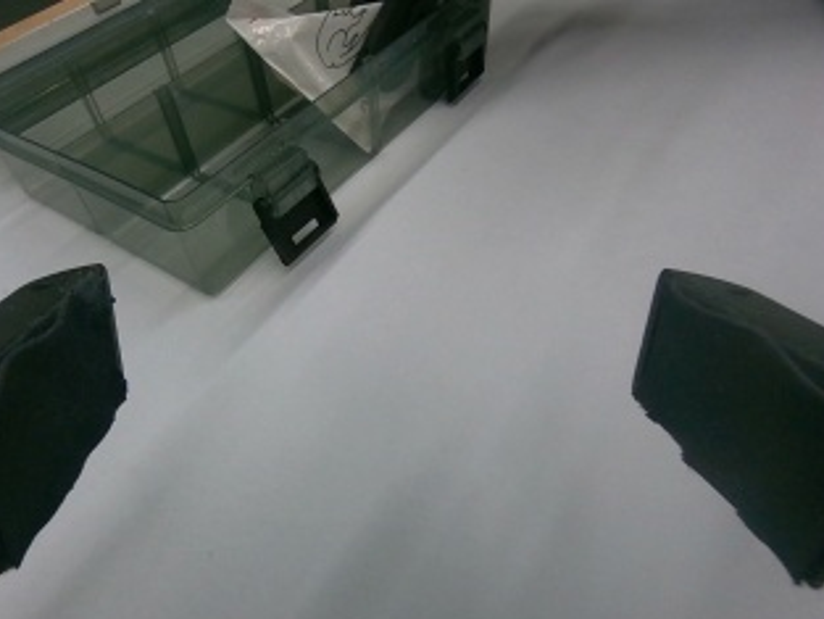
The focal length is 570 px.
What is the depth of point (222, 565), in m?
0.134
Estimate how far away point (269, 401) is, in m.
0.164
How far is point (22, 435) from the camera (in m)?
0.070
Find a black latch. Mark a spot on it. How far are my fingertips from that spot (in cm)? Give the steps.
Where the fingertips would meet: pixel (387, 326), depth: about 11.2 cm
Black latch: pixel (293, 204), depth: about 19.2 cm
Forward = object depth - fingertip depth = 19.2 - 11.2 = 8.0 cm
Right of the fingertips: about -2.4 cm
Down from the fingertips: about -4.0 cm
Total distance = sqrt(forward^2 + right^2 + down^2) = sqrt(8.0^2 + (-2.4)^2 + (-4.0)^2) = 9.3 cm
